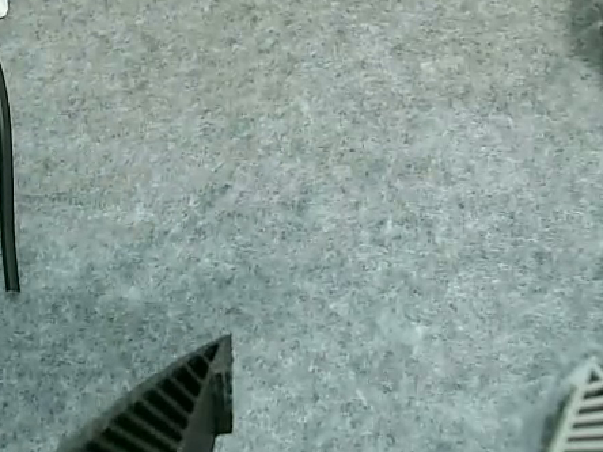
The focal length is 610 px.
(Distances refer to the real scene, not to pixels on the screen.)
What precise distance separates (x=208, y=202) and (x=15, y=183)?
7.8 centimetres

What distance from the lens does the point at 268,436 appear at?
0.651 ft

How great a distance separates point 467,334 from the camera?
0.701 ft

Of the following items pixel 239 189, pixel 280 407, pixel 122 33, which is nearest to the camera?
pixel 280 407

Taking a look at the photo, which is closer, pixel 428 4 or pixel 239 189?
pixel 239 189

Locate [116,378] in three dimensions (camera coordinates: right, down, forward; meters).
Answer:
(-0.064, 0.053, 0.207)

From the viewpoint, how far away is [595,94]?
0.843 ft

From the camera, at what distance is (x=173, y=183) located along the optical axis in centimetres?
23.9

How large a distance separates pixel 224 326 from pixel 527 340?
10.4 centimetres

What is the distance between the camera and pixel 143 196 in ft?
0.777

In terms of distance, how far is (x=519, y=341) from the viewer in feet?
0.698

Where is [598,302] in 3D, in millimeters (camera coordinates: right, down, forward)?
(103, 27, 219)

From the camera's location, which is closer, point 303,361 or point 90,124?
point 303,361

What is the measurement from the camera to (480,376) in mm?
208

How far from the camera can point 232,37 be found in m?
0.270

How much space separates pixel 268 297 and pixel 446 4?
0.503ft

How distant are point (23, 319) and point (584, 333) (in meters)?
0.197

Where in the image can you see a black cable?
[3, 143]
